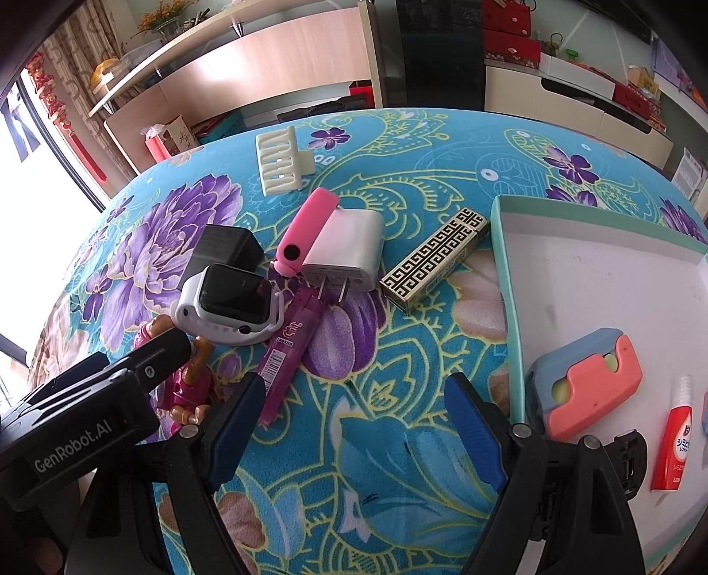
### Is the camera more than 9.3 cm away from the surface at [351, 152]? Write 1 for yes and 0 for no.
1

### What's the distance to the surface at [429, 269] from the camera position, in centimeters?
about 13.9 cm

### Relative to the camera, is the surface at [304, 252] nearer than the surface at [211, 226]? Write 1 for yes and 0 for no.
1

### How far does the surface at [308, 103] lie from the point of view of this shot, in centimeters?
about 121.6 cm

